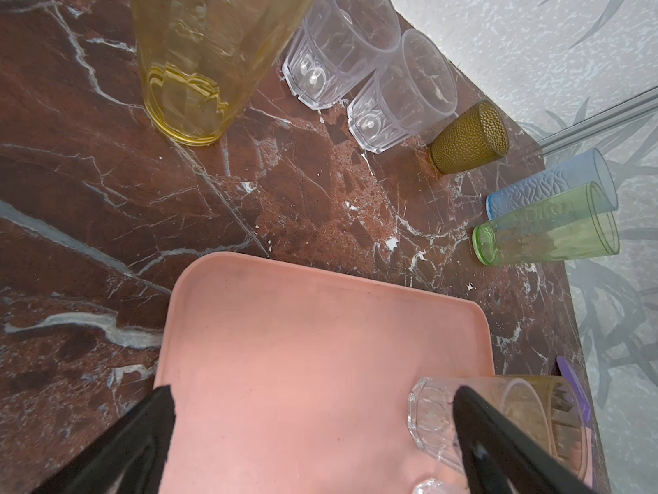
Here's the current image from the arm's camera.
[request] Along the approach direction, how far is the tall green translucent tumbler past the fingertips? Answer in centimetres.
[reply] 23.6
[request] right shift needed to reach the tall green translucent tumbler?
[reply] yep
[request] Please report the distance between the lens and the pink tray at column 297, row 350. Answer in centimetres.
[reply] 22.4
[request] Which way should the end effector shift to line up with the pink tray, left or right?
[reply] left
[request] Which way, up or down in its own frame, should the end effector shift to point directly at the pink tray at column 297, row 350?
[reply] down
